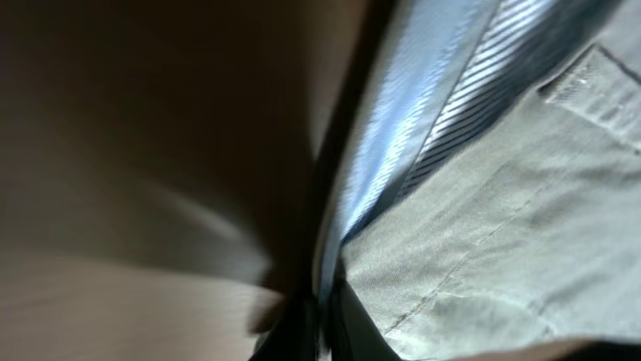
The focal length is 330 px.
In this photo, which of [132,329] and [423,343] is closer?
[132,329]

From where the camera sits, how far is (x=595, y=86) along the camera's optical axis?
0.255 feet

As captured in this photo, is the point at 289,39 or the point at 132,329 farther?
the point at 132,329

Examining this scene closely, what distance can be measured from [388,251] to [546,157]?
52mm

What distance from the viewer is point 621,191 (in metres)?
0.106

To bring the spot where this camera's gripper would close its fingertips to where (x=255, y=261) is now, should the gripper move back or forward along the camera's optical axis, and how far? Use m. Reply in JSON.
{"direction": "back", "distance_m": 0.018}

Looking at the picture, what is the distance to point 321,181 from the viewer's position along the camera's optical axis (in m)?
0.068

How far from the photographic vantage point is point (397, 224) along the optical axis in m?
0.089

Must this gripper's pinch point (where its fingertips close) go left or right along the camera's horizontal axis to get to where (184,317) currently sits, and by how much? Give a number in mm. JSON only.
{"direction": "left", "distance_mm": 35}

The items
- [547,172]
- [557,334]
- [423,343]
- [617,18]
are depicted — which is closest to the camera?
[617,18]

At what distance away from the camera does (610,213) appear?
11.1 centimetres

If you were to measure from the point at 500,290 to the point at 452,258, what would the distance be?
42 mm

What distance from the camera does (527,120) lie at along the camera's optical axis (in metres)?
0.082

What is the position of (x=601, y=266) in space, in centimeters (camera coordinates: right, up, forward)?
(11.2, -3.4, 13.0)

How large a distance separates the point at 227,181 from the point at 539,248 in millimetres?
112

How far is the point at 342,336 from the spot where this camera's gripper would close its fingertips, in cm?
3.1

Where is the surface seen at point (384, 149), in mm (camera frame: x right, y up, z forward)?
(13, 7, 71)

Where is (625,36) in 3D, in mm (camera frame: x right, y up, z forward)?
(67, 32, 72)

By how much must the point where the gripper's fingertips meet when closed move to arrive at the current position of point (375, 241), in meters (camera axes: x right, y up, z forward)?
(0.015, 0.017, -0.007)

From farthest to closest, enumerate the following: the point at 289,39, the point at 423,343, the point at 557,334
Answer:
the point at 557,334 → the point at 423,343 → the point at 289,39

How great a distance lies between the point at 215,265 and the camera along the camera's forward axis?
0.244 ft

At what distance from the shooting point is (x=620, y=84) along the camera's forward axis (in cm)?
7.9

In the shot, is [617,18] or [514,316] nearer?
[617,18]

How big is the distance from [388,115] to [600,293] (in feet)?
0.489

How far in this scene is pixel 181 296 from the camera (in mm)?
78

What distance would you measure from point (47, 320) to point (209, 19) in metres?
0.074

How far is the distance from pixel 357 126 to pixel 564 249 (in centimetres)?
10.5
